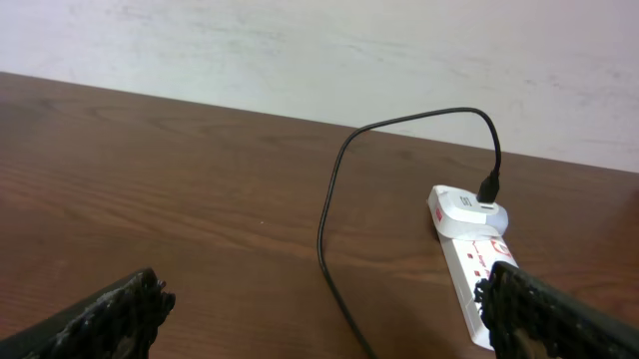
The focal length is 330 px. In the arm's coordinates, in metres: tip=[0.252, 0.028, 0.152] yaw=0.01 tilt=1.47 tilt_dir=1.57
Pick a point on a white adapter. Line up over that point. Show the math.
White adapter: pixel (471, 222)
Going straight down, the gripper lands: below the picture
Error right in the picture ≈ 0.168 m
Error up in the picture ≈ 0.198 m
Picture right, in the arm's axes = (cos(yaw), sin(yaw)) = (cos(0.01), sin(0.01)) = (1.000, 0.010)
Picture up, in the arm's axes = (-sin(yaw), cos(yaw)) = (-0.010, 1.000)
Move = error right × picture right + error up × picture up = 0.168 × (1.000, 0.010) + 0.198 × (-0.010, 1.000) = (0.166, 0.200) m
Target = tip + move = (0.252, 0.028) + (0.166, 0.200) = (0.418, 0.228) m
Distance to move = √(0.166² + 0.200²) = 0.260 m
Already lined up (within 0.02 m)? 0.260 ≥ 0.02, so no
